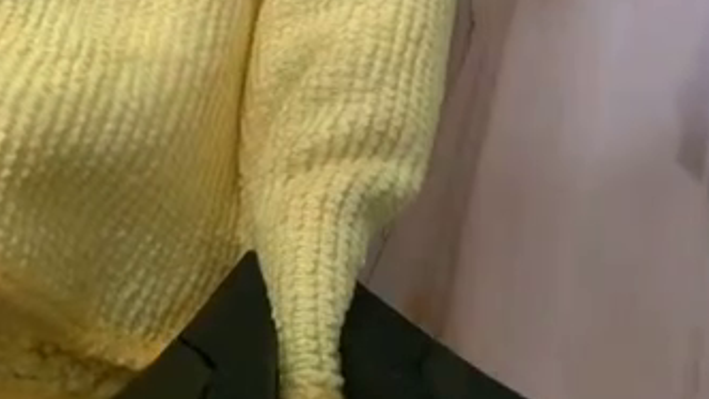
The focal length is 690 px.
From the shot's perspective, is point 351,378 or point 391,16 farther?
point 391,16

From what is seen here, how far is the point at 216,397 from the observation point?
63mm

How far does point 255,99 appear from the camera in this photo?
4.46 inches

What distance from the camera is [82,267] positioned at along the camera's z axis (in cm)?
9.6

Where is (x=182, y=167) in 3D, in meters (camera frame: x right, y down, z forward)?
(-0.028, -0.005, 0.109)

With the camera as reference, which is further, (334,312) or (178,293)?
(178,293)

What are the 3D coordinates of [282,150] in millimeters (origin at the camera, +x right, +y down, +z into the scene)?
(-11, -7, 104)

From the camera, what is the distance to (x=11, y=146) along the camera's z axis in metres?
0.088

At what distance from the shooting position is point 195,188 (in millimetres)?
111

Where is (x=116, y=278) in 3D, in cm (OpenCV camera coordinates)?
(-3.6, 1.2, 10.0)

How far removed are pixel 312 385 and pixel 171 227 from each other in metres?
0.041

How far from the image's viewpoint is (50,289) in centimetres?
9.2

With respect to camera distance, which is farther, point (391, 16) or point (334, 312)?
point (391, 16)

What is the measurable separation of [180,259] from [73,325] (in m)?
0.021

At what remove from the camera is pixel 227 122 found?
11.7cm

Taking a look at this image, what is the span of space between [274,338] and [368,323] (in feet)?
0.038

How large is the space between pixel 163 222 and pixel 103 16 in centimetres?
3.5

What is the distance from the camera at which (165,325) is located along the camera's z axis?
106 millimetres

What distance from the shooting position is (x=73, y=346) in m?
0.095
